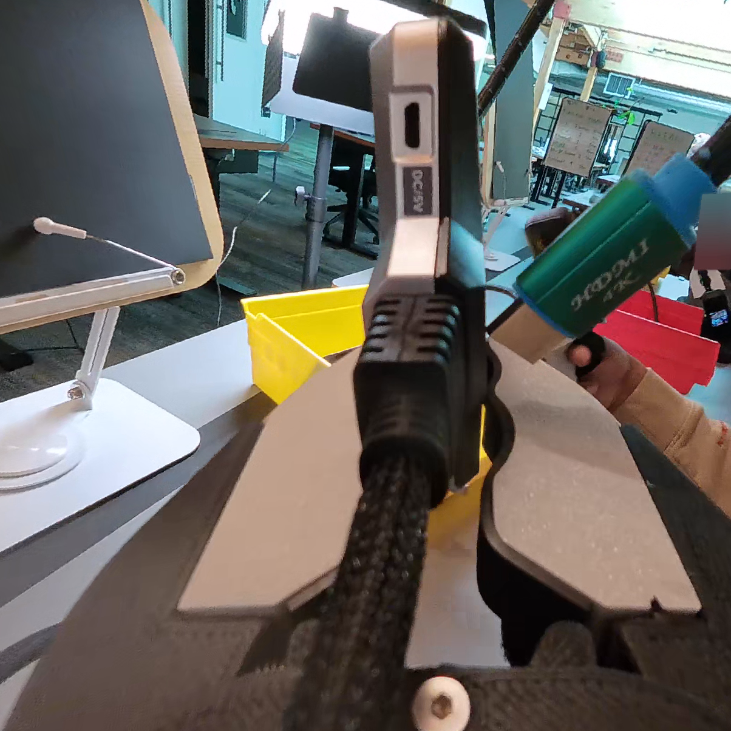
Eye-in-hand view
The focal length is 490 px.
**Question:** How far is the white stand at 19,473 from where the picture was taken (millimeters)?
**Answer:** About 430 mm.

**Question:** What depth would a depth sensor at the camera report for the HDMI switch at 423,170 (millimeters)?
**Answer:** About 86 mm.

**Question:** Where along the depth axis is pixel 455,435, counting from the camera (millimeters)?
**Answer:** About 83 mm.

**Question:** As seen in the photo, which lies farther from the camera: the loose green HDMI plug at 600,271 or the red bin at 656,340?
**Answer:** The red bin.

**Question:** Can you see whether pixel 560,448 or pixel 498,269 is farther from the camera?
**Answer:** Pixel 498,269.

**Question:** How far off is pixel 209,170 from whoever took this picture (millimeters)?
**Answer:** About 2017 mm.

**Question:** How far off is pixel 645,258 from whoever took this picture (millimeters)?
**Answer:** About 89 mm.

